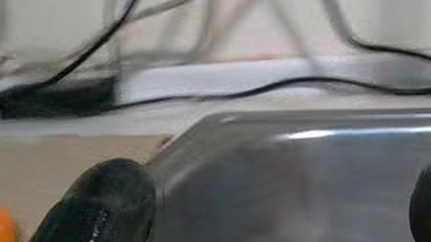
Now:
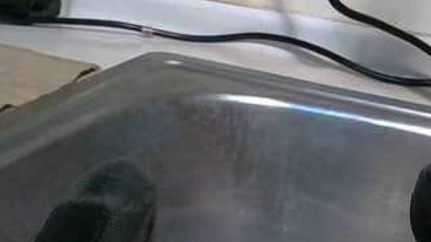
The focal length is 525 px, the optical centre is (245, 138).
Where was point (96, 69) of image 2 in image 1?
[171, 137]
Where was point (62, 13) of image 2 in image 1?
[123, 99]
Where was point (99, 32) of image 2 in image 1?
[158, 108]
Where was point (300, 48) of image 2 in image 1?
[329, 83]
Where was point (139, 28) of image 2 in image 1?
[189, 97]
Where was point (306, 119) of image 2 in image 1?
[350, 140]
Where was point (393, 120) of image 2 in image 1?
[422, 125]
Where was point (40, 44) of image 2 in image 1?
[115, 128]
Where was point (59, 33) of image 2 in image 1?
[127, 116]
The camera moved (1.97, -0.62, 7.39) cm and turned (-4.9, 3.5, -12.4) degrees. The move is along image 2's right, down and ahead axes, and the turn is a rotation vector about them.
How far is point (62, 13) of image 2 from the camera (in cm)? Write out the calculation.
Match in image 1: (123, 99)
Lens distortion: small
With the camera's turn undone = (123, 99) rotated by (4.9, -3.5, 12.4) degrees = (104, 23)
Parallax in x = 104 - 62 = 42 px
Pixels from centre = 104 - 245 = -141 px
Depth = (focal length * move right - pixels from centre * move ahead) / parallax = (525 * 1.97 - (-141) * 7.39) / 42 = (1034.25 - (-1041.99)) / 42 = 2076.24 / 42 = 49.4 cm
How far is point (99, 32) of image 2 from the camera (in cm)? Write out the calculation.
Match in image 1: (158, 108)
Lens distortion: small
With the camera's turn undone = (158, 108) rotated by (4.9, -3.5, 12.4) degrees = (137, 40)
Parallax in x = 137 - 99 = 38 px
Pixels from centre = 137 - 245 = -108 px
Depth = (focal length * move right - pixels from centre * move ahead) / parallax = (525 * 1.97 - (-108) * 7.39) / 38 = (1034.25 - (-798.12)) / 38 = 1832.37 / 38 = 48.2 cm
